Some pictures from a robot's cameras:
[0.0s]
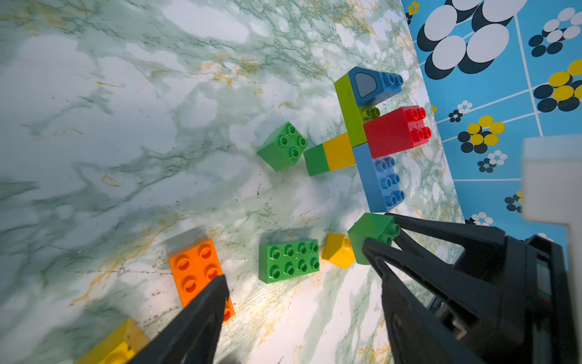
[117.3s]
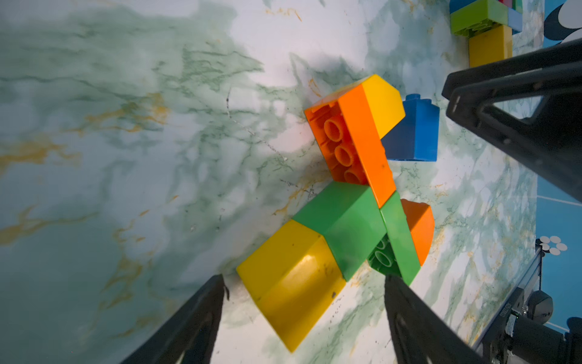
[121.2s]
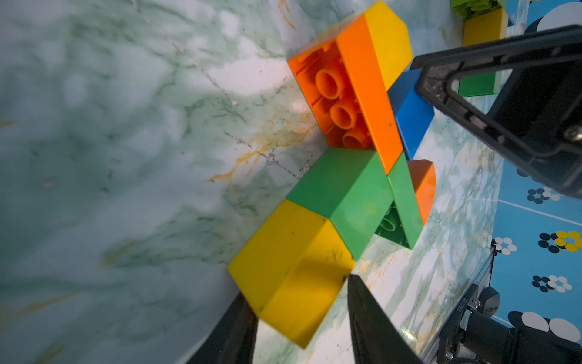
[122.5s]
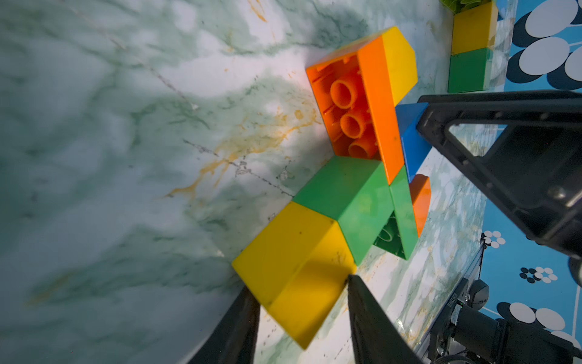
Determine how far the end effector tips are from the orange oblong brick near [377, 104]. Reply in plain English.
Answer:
The orange oblong brick near [377, 104] is located 0.086 metres from the end effector's fingertips.
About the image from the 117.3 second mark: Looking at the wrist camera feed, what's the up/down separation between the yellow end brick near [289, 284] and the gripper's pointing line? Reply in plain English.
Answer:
From the hand camera's perspective, the yellow end brick near [289, 284] is offset from the gripper centerline by 0.004 metres up.
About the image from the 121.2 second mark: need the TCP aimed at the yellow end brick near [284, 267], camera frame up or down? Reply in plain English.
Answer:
In the wrist camera frame, the gripper points at the yellow end brick near [284, 267] by going up.
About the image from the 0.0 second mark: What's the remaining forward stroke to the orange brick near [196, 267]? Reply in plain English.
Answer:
The axial distance from the jaws to the orange brick near [196, 267] is 0.047 metres.
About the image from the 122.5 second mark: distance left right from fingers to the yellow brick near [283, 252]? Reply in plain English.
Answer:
I need to move sideways to line up with the yellow brick near [283, 252], and the move is 0.007 metres left.
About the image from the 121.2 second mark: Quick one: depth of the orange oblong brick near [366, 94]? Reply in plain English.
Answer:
The orange oblong brick near [366, 94] sits 0.086 metres from the camera.
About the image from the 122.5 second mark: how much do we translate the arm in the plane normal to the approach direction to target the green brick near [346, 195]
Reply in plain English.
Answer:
For a straight-on approach to the green brick near [346, 195], shift the end effector 0.021 metres right and 0.037 metres up.
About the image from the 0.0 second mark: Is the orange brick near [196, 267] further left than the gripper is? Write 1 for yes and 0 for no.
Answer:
1
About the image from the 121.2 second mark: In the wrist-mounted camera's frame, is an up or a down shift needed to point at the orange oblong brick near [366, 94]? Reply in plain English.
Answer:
In the camera picture, the jaws need to travel toward the orange oblong brick near [366, 94] by going up.
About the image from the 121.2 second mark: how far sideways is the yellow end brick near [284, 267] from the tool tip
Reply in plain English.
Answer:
With respect to the gripper tips, the lateral displacement of the yellow end brick near [284, 267] is 0.006 metres left.
